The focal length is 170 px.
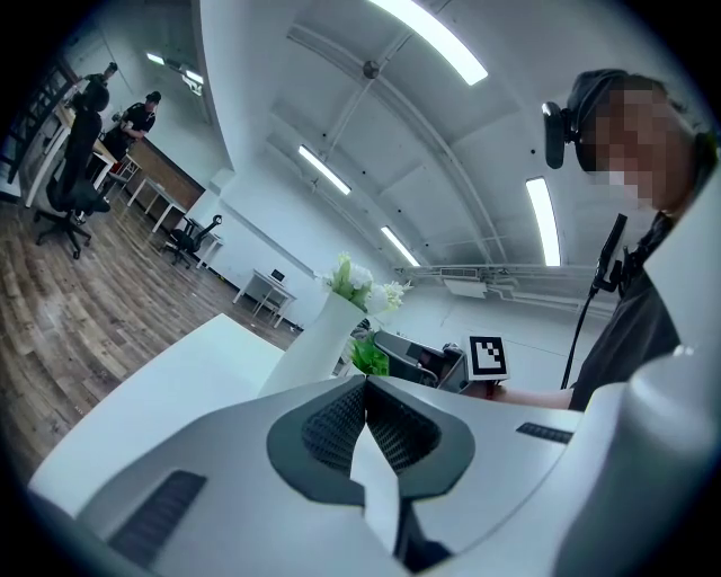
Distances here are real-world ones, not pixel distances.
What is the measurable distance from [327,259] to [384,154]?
8.906 ft

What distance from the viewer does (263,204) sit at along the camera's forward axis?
345.4 cm

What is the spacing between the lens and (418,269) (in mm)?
4656

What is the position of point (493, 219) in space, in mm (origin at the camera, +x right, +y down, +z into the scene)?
(2190, -1180, 2319)

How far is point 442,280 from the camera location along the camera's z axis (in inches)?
164.17

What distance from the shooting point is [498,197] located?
1.970 metres

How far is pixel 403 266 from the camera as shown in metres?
4.706

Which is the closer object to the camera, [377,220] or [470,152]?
[470,152]

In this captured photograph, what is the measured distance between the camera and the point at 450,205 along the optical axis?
2663 millimetres

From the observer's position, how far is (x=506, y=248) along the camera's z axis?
2.592 meters

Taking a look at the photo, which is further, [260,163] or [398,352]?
[260,163]

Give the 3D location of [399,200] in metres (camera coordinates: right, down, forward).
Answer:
(0.751, -1.871, 3.271)

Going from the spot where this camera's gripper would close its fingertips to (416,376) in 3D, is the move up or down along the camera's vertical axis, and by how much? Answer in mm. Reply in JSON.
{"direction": "down", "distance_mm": 67}

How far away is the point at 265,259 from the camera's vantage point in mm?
3665

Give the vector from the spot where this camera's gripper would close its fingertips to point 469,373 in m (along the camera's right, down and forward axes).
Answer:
(0.119, 0.048, 0.062)

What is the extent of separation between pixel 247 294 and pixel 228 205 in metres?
2.171

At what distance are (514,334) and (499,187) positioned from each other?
2.516 meters

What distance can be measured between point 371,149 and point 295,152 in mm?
1990

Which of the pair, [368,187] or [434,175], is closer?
[434,175]

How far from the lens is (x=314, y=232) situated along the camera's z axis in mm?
4071

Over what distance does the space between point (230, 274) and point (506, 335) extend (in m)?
5.927

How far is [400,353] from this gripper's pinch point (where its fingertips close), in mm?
112

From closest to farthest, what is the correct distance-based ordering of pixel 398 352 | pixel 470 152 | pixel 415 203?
pixel 398 352, pixel 470 152, pixel 415 203

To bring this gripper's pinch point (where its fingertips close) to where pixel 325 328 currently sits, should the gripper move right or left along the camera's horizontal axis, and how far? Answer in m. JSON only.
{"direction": "left", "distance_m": 0.068}

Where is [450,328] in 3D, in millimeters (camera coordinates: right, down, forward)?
(1975, 895, 3578)

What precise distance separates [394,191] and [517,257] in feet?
9.006

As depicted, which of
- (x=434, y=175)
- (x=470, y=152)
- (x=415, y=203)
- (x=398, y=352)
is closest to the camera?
(x=398, y=352)
